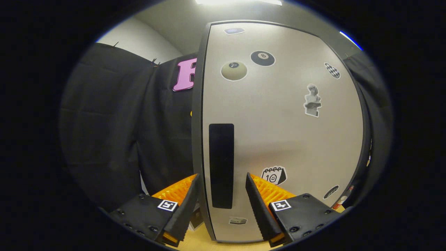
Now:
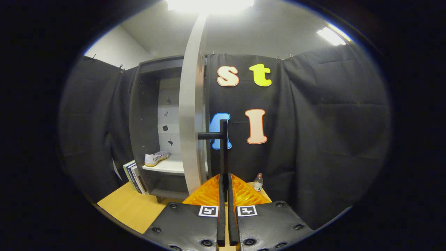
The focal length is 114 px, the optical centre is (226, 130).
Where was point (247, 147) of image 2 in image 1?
hidden
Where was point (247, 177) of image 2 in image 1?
hidden
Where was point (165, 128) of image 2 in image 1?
hidden
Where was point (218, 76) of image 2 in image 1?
hidden
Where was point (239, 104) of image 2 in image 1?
hidden
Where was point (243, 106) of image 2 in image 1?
hidden
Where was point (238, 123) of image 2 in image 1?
hidden
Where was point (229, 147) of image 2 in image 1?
hidden
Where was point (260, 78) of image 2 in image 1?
hidden
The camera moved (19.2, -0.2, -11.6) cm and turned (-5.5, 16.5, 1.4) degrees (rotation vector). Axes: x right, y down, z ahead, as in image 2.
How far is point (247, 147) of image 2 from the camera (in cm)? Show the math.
Match in image 1: hidden, so can't triangulate
Estimated depth ≈ 90.3 cm
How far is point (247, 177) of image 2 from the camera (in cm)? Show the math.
Match in image 1: hidden, so can't triangulate
Estimated depth ≈ 92.0 cm
